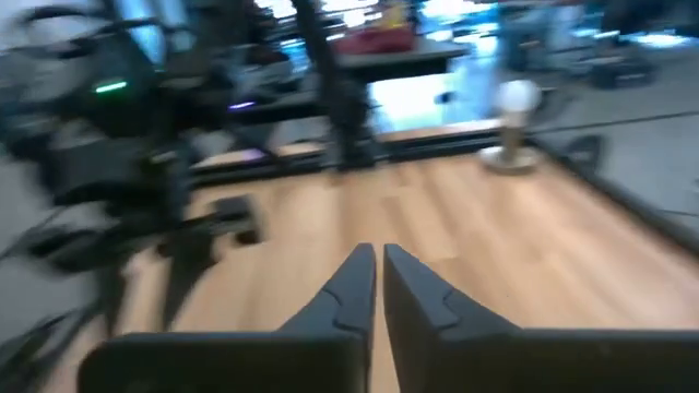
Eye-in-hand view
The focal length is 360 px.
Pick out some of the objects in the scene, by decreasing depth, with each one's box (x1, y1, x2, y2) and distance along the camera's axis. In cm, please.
- red cloth: [334, 26, 415, 55], 103.7 cm
- white light bulb: [497, 80, 541, 114], 58.3 cm

